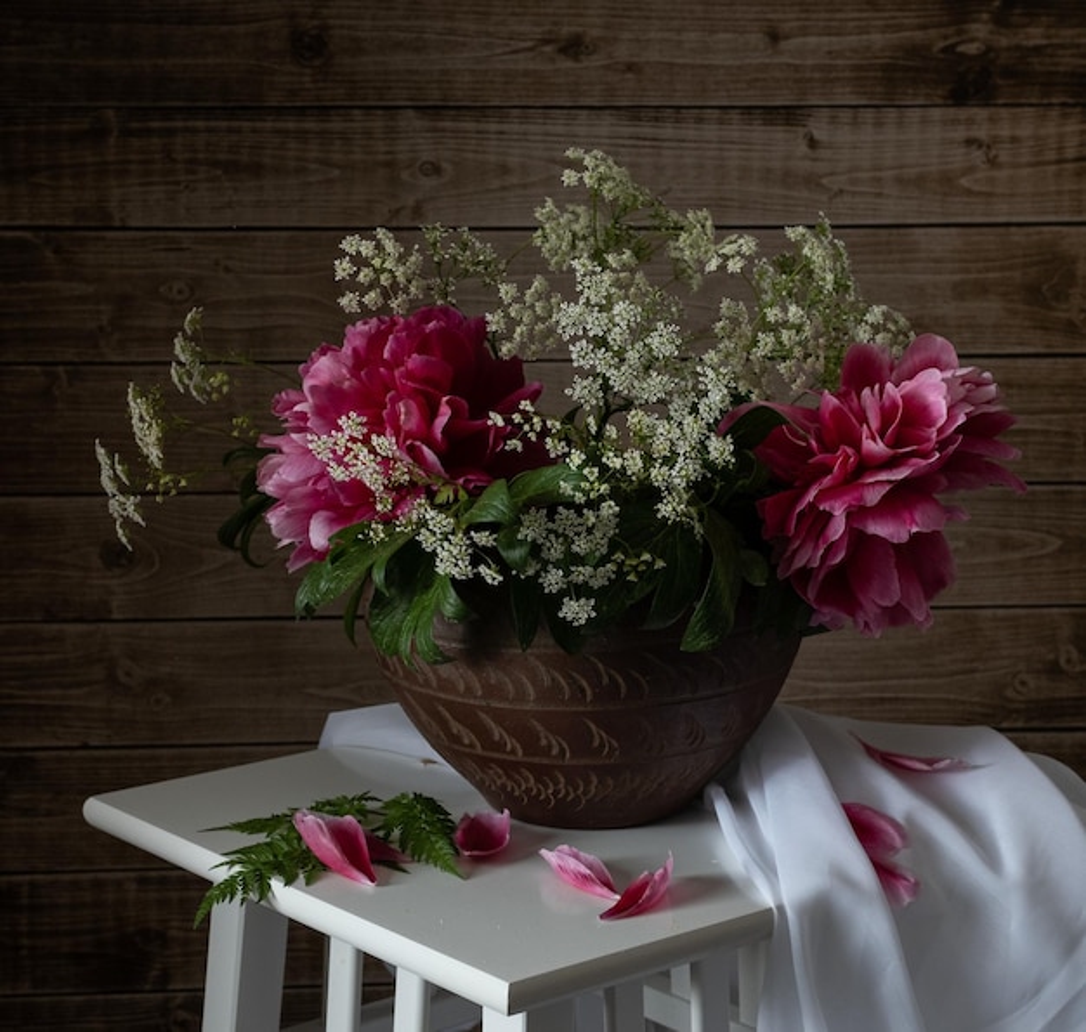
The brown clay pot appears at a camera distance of 47.1 inches.
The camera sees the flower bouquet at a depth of 44.3 inches.
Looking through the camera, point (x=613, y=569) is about 44.8 inches away.
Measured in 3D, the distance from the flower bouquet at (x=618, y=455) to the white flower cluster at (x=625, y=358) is 2.5 inches.
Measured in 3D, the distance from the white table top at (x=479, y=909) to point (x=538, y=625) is 5.8 inches.
